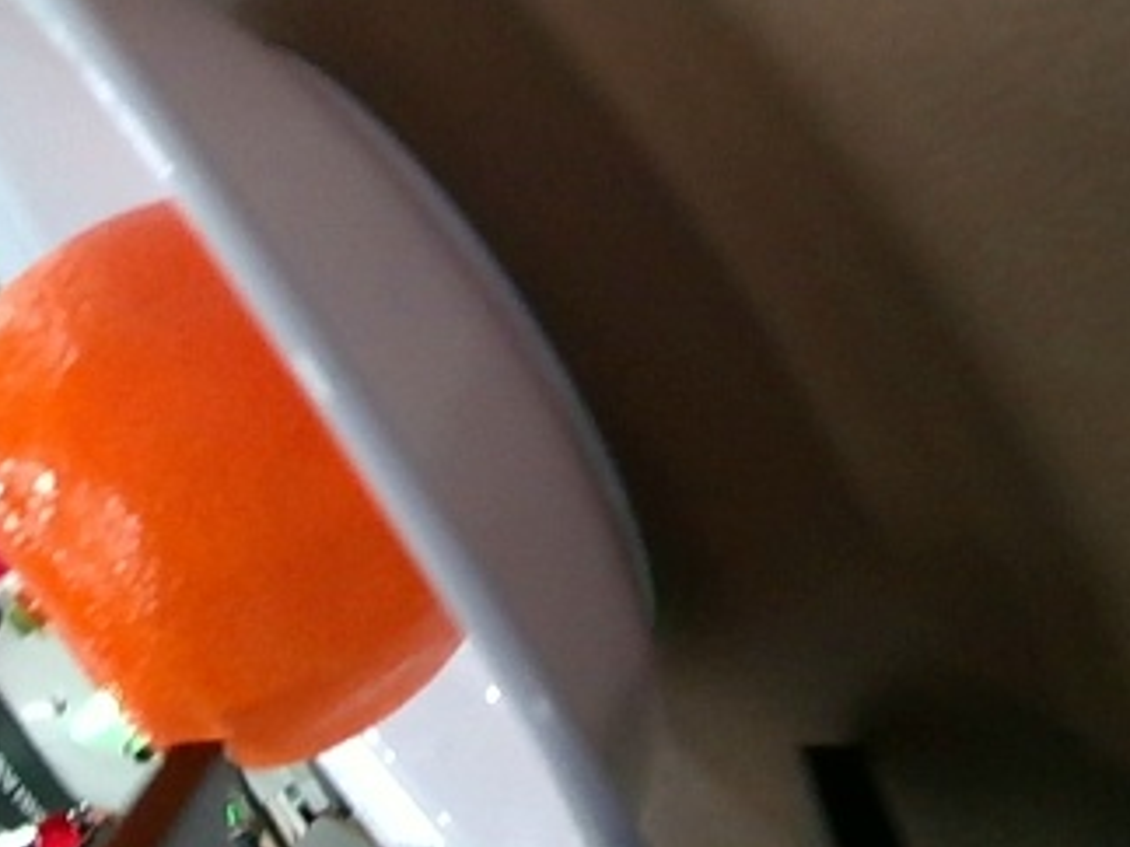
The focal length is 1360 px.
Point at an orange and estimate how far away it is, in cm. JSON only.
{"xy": [145, 456], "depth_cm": 14.9}
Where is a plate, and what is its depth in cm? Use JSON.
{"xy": [477, 411], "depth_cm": 11.2}
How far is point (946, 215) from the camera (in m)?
0.090
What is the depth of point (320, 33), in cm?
16.4
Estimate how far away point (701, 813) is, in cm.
21.1
